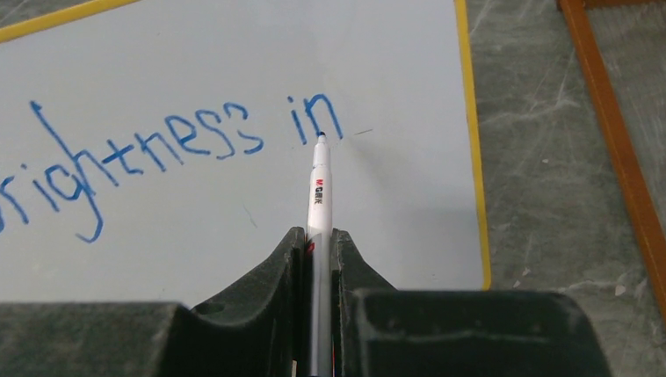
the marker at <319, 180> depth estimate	169 millimeters.
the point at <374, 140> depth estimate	237 millimeters.
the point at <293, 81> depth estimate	217 millimeters.
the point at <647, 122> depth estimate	380 millimeters.
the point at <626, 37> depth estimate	420 millimeters.
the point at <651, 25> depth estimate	422 millimeters.
